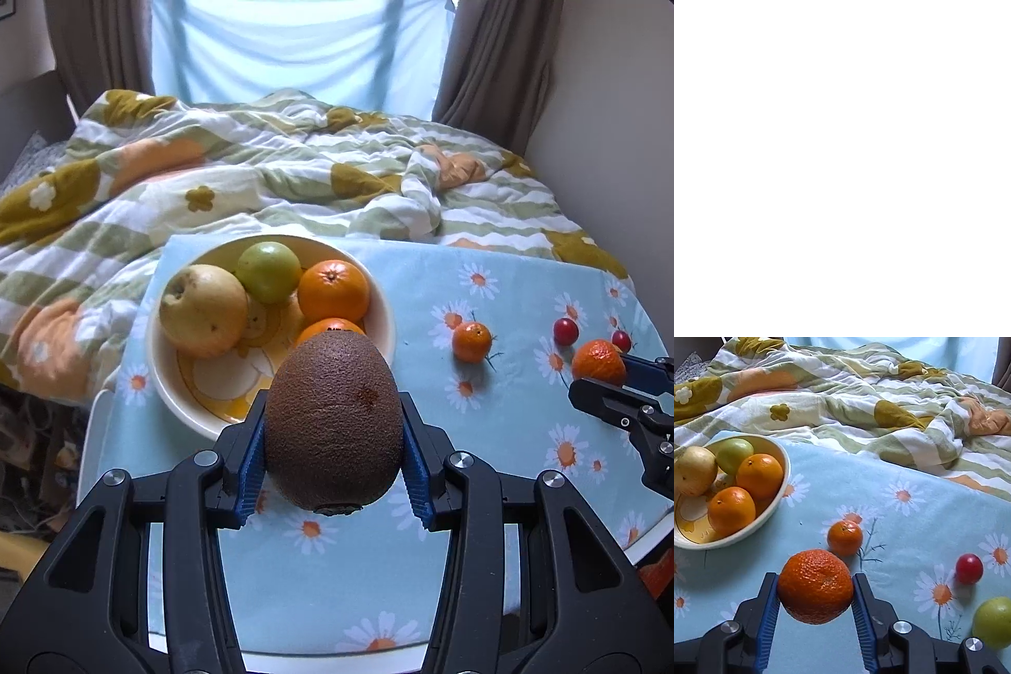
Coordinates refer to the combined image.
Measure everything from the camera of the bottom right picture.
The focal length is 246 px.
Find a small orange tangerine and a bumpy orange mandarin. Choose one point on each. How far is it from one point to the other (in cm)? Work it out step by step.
Small orange tangerine: pixel (845, 538), depth ≈ 24.1 cm
Bumpy orange mandarin: pixel (815, 586), depth ≈ 10.3 cm
Difference in the image plane ≈ 3.2 cm
Depth difference = 24.1 - 10.3 = 13.8 cm
Straight-line distance = sqrt(difference in the image plane^2 + depth difference^2) = sqrt(3.2^2 + 13.8^2) = 14.2 cm
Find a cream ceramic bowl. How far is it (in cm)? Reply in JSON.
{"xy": [769, 510], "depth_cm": 26.3}
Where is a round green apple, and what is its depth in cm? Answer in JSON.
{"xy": [996, 622], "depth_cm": 15.3}
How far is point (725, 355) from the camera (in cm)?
90.4
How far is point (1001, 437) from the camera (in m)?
0.600
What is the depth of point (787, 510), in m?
0.306
